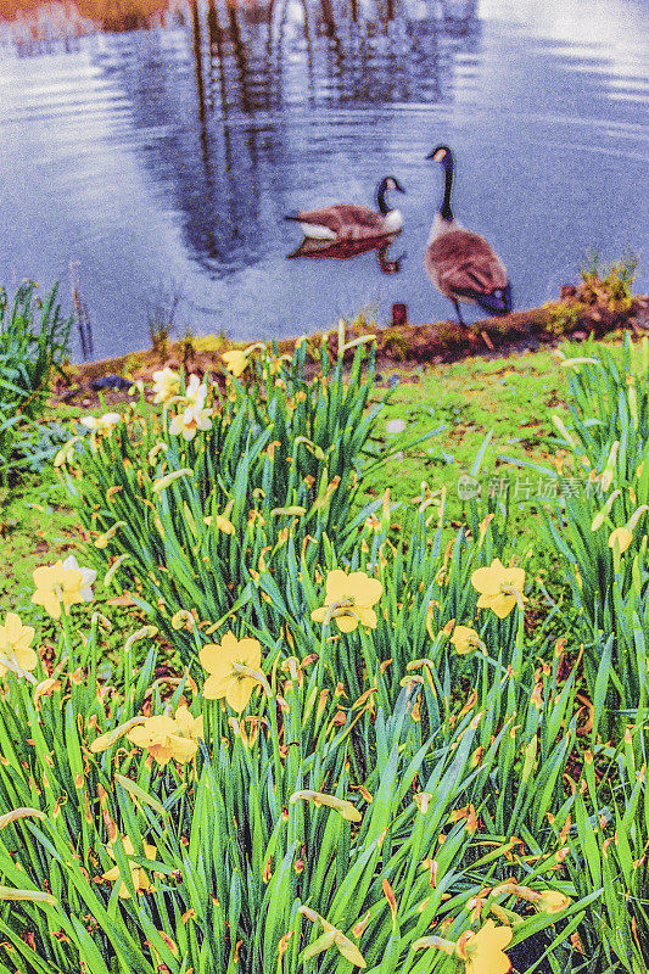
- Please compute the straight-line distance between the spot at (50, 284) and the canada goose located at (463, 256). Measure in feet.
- about 5.5 feet
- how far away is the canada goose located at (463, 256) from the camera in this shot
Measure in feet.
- about 13.6 feet
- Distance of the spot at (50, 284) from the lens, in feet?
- about 13.5 feet
